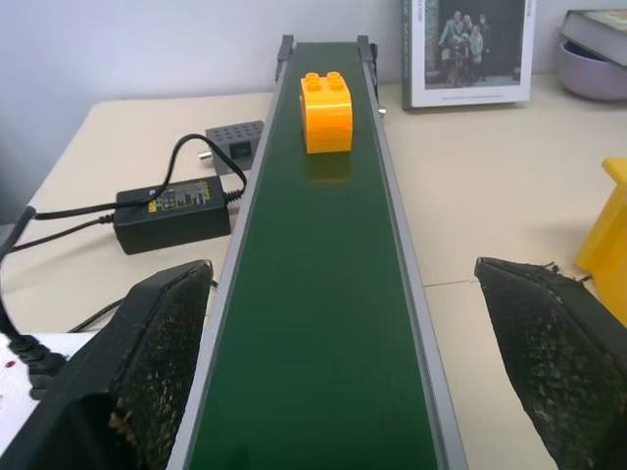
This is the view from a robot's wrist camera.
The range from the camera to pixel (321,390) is 15.0 cm.
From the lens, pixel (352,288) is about 19.0 cm away.
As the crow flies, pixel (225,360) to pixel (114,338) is 10.2 cm.
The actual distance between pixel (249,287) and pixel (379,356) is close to 7.1 cm.
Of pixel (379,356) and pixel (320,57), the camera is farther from pixel (320,57).
